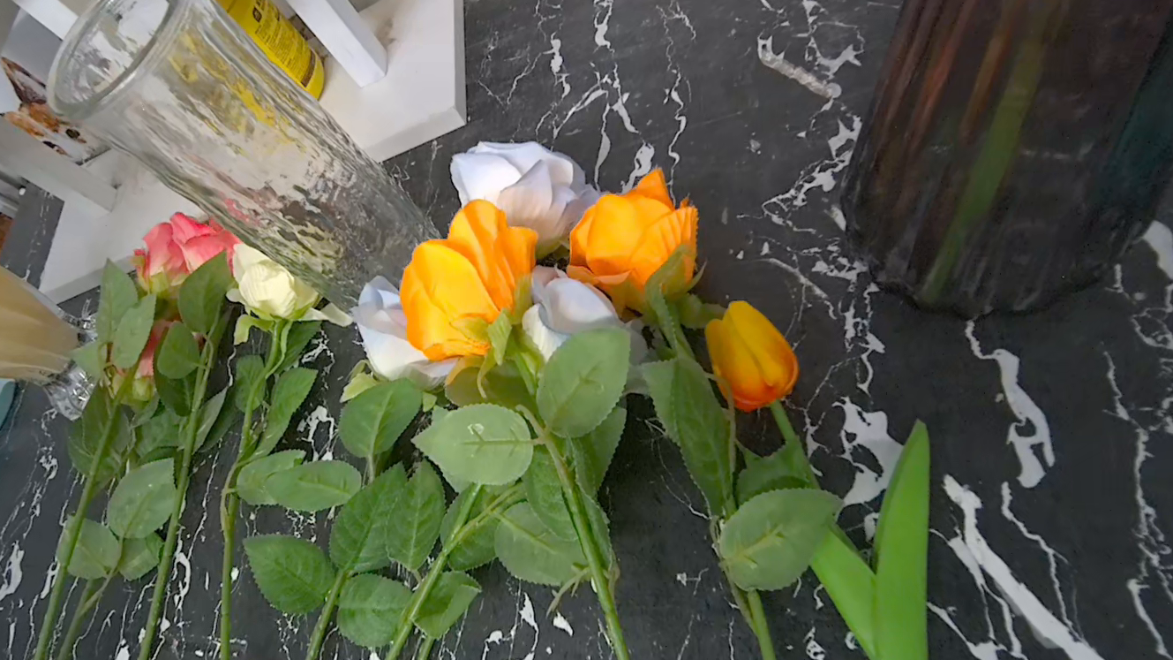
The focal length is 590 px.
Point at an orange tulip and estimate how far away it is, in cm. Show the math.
Position in the image: (750, 355)
Edges: (723, 314), (775, 401)
Apparent size = √((775 - 723)² + (401 - 314)²) = 101 px
Physical size ≈ 4.2 cm
Distance = focal length · physical size / apparent size = 590 · 4.2 / 101 = 24.5 cm
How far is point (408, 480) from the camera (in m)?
0.34
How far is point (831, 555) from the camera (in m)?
0.23
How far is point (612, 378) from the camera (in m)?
0.25
